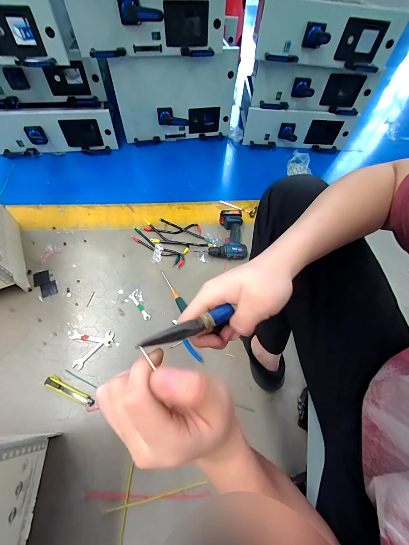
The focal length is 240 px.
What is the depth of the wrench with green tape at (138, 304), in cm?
85.2
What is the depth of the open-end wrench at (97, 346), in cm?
76.8
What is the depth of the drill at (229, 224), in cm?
99.1
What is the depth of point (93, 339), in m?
0.784
